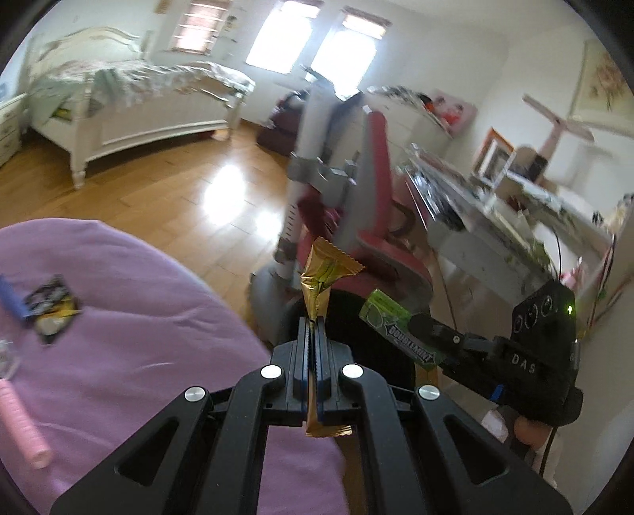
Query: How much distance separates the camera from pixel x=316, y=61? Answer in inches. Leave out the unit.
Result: 96.4
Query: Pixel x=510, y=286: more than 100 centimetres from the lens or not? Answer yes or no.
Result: no
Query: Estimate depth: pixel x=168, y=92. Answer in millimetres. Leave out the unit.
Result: 1156
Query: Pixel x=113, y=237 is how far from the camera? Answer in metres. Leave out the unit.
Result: 0.210
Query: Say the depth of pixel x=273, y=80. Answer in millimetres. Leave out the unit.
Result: 2694
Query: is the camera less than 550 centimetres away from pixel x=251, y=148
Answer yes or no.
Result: yes
